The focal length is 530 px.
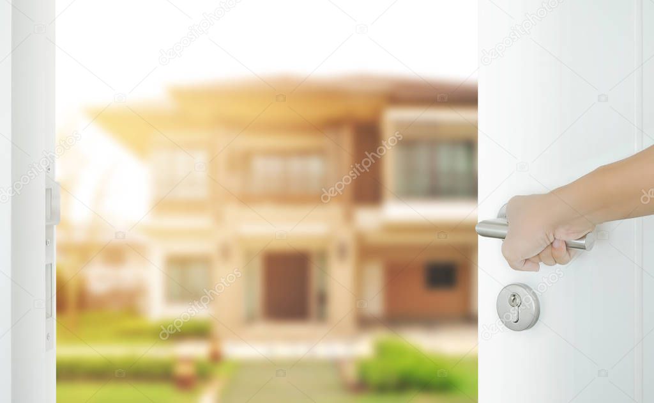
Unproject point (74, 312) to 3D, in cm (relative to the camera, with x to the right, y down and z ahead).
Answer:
(-480, 210, 1012)

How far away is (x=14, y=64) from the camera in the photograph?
0.36 meters

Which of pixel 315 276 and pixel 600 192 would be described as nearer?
pixel 600 192

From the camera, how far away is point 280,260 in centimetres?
957

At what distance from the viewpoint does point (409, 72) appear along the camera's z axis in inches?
392

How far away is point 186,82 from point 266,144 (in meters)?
1.80

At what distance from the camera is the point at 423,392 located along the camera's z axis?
8711mm

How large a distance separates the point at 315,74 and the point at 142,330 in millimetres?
5724

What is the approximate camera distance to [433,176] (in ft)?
29.6

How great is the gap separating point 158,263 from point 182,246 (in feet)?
1.70

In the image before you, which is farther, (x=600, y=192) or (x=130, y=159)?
(x=130, y=159)

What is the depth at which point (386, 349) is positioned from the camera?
928cm

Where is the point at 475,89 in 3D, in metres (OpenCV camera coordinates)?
(2.73, -2.06, 9.80)

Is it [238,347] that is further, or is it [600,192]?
[238,347]

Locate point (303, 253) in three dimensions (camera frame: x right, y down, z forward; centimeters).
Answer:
(-42, 92, 938)

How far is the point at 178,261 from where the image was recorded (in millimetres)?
9133

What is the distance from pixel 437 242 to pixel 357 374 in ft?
9.12

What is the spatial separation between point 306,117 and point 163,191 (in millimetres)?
2913

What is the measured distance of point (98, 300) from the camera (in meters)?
9.95

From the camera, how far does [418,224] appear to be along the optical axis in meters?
9.16

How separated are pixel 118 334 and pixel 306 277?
139 inches
